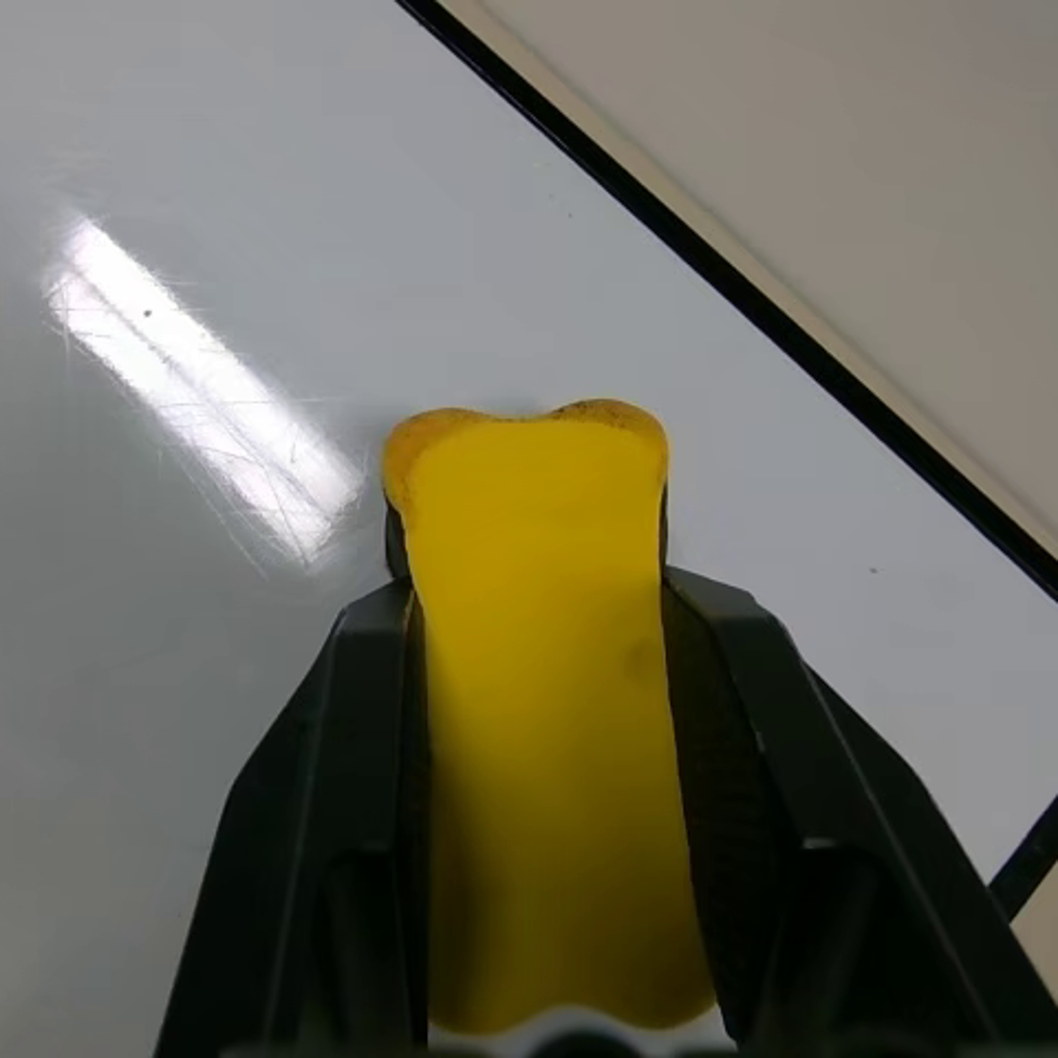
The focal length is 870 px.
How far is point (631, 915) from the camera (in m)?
0.08
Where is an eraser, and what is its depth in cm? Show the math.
Location: (541, 750)
Edge pixels: (524, 417), (573, 1008)
Size in pixels = √((573 − 524)² + (1008 − 417)²) = 593 px
Physical size ≈ 6.1 cm
Distance = focal length × physical size ÷ size in pixels = 870 × 6.1 ÷ 593 = 8.9 cm
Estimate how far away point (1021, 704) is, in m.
0.12
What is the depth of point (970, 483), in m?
0.13
